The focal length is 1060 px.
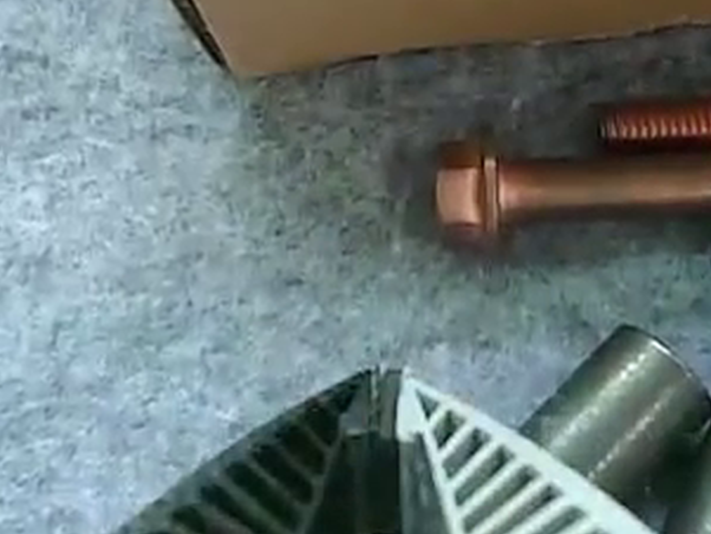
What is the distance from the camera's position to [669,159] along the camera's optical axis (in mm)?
155

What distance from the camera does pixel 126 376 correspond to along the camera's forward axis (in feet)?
0.543

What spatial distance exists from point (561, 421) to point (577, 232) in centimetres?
3.4

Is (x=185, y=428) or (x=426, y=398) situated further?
(x=185, y=428)

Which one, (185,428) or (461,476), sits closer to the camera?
(461,476)

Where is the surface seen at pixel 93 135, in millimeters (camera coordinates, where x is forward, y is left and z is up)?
(179, 43, 22)

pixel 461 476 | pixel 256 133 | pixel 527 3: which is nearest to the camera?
pixel 461 476

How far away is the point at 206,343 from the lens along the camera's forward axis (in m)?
0.165

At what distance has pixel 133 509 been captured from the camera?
0.159 m

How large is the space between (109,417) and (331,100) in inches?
2.39

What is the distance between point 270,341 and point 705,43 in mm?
84

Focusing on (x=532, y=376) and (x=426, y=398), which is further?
(x=532, y=376)

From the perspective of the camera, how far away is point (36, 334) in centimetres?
16.9

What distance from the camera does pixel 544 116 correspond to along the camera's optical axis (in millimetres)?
169

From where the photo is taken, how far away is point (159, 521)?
10.1 cm

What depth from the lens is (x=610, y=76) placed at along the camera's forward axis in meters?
0.169

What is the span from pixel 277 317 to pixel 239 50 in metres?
0.041

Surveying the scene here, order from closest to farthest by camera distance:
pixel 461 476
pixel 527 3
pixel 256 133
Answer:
pixel 461 476 < pixel 527 3 < pixel 256 133

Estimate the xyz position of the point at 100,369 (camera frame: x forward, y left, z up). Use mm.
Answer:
(166, 39, -16)

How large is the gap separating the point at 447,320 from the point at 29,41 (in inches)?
3.45

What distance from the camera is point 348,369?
161mm

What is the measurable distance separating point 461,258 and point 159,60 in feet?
0.205

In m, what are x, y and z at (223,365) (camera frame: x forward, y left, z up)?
(0.164, 0.020, -0.015)
